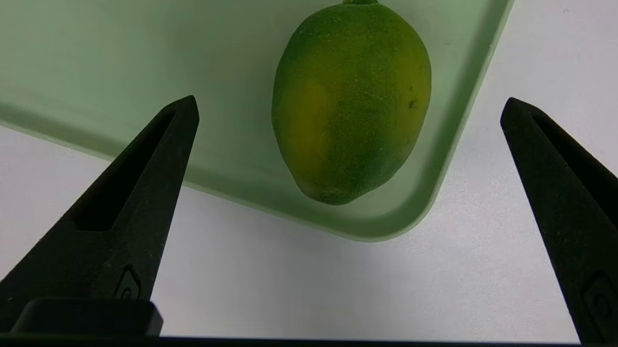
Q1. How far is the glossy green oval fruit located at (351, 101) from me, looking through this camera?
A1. 13.9cm.

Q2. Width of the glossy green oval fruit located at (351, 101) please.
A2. 6.7cm.

